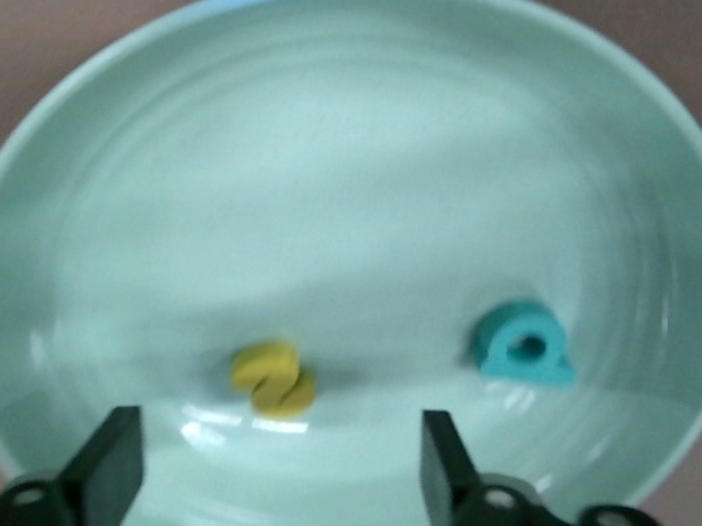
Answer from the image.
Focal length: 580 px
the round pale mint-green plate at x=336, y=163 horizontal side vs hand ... right
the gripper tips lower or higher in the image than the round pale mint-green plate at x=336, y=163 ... lower
